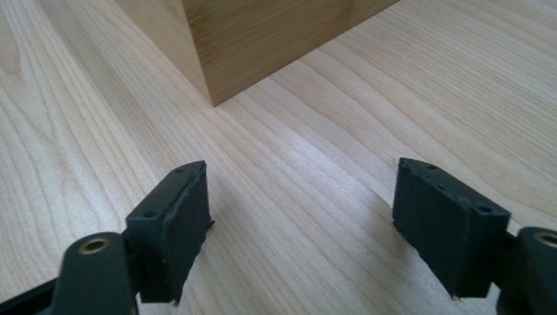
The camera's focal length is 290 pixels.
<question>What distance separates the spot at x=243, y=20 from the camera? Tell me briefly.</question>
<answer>Estimated at 108 mm.</answer>
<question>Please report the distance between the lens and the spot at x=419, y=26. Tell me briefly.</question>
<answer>Estimated at 159 mm.</answer>
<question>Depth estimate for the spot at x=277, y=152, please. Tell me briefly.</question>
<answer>Roughly 118 mm from the viewpoint.</answer>
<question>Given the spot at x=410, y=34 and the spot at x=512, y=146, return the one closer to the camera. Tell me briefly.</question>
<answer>The spot at x=512, y=146, by the look of it.</answer>
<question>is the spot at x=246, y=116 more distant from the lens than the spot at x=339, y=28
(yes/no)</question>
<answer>No.</answer>
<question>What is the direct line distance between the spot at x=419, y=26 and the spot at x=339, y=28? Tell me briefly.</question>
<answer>~47 mm</answer>
